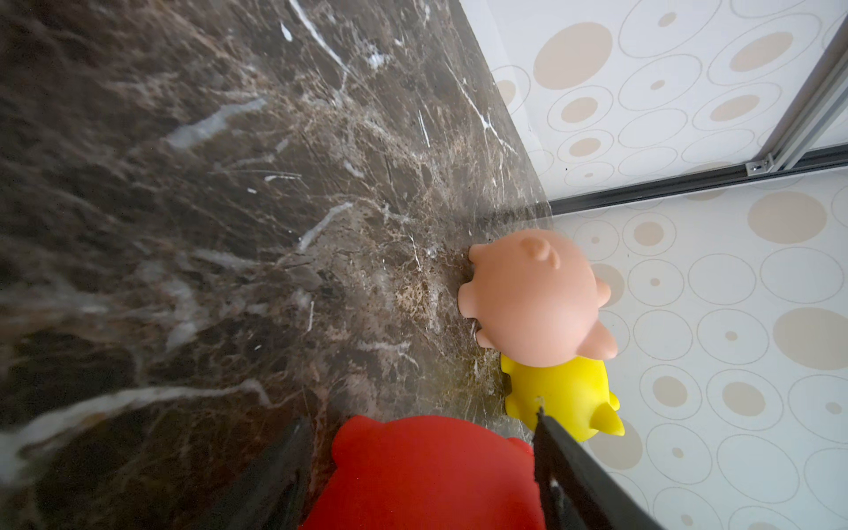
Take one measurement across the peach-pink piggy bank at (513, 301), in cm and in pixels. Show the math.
True size ≈ 13.8 cm
Edges: (459, 308), (609, 289)
Apparent size = √((609 - 459)² + (308 - 289)²) = 151 px
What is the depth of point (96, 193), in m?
0.079
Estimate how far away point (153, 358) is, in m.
0.085
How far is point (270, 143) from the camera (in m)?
0.122
